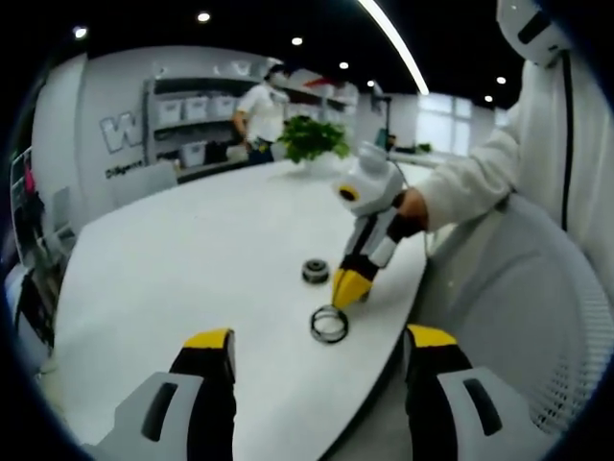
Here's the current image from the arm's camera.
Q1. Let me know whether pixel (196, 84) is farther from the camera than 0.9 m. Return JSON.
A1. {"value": true}

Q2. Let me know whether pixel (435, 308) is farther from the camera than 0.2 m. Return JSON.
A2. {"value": true}

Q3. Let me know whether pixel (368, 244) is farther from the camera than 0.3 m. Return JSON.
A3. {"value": false}

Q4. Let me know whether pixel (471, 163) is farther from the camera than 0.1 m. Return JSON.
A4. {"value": true}

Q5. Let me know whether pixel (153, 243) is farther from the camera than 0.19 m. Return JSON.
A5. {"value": true}

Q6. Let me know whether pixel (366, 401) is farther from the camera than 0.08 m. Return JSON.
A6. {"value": true}

